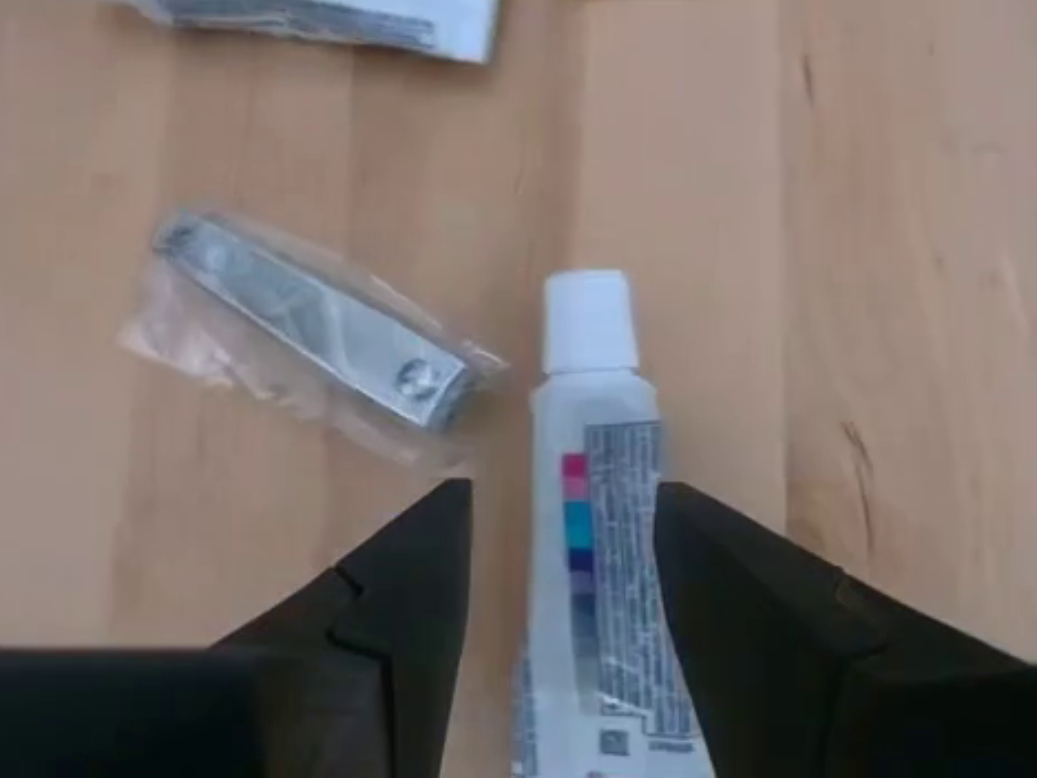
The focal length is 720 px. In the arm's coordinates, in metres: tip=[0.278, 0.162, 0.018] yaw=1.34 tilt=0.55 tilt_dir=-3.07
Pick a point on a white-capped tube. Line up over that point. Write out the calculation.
White-capped tube: pixel (595, 544)
Spot straight below the gripper: (584, 507)
Offset right in the image ~ 0.002 m
Offset up in the image ~ -0.007 m
Image right, in the arm's axes = (cos(yaw), sin(yaw)) = (cos(1.34), sin(1.34)) = (0.229, 0.973)
Image up, in the arm's axes = (-sin(yaw), cos(yaw)) = (-0.973, 0.229)
Move = offset right * image right + offset up * image up = 0.002 * (0.229, 0.973) + (-0.007) * (-0.973, 0.229) = (0.007, 0.000) m
New position = tip + move = (0.278, 0.162) + (0.007, 0.000) = (0.285, 0.162) m
Length of the move = sqrt(0.007**2 + 0.000**2) = 0.007 m
Lined up before moving (within 0.02 m)? 0.007 < 0.02, so yes
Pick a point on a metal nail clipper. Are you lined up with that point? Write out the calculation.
Metal nail clipper: pixel (317, 334)
Spot straight below the gripper: (584, 507)
Offset right in the image ~ -0.052 m
Offset up in the image ~ 0.032 m
Image right, in the arm's axes = (cos(yaw), sin(yaw)) = (cos(1.34), sin(1.34)) = (0.229, 0.973)
Image up, in the arm's axes = (-sin(yaw), cos(yaw)) = (-0.973, 0.229)
Move = offset right * image right + offset up * image up = -0.052 * (0.229, 0.973) + 0.032 * (-0.973, 0.229) = (-0.043, -0.043) m
New position = tip + move = (0.278, 0.162) + (-0.043, -0.043) = (0.235, 0.119) m
Length of the move = sqrt((-0.043)**2 + (-0.043)**2) = 0.061 m
Lined up (within 0.02 m)? 0.061 >= 0.02, so no
